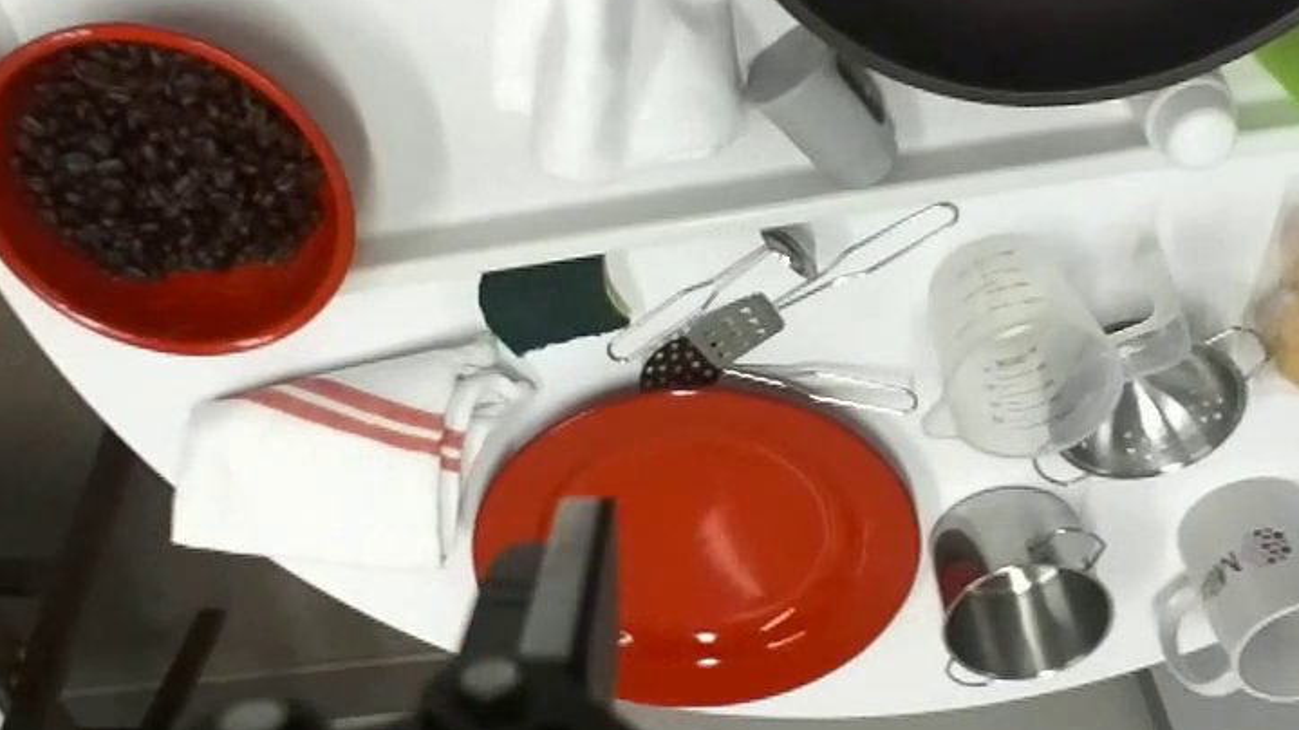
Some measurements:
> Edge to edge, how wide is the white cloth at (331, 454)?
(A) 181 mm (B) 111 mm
(B)
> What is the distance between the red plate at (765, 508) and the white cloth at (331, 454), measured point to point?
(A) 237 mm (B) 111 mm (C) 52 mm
(A)
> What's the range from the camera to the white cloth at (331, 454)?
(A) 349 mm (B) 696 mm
(B)
